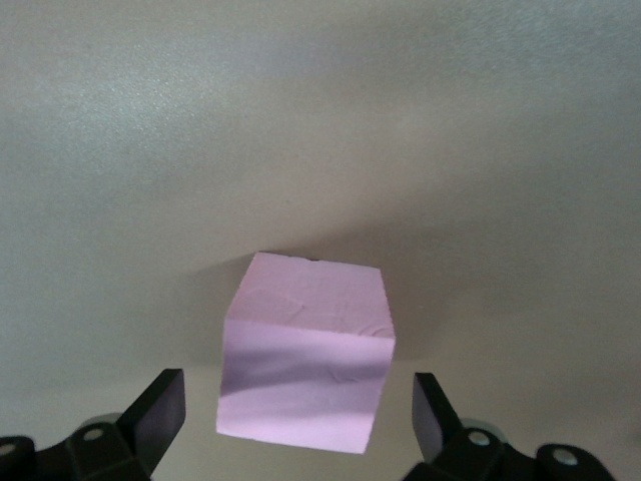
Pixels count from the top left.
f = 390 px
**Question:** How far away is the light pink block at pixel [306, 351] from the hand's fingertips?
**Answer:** It measures 3 cm.

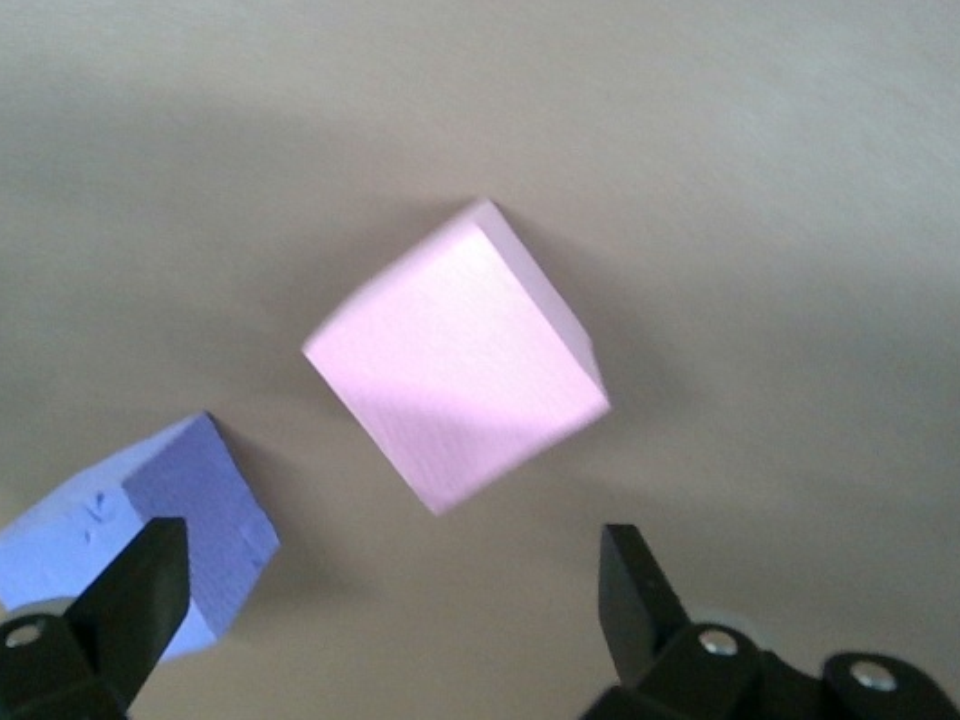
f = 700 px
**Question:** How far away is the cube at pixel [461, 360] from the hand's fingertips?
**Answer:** It measures 5 cm.

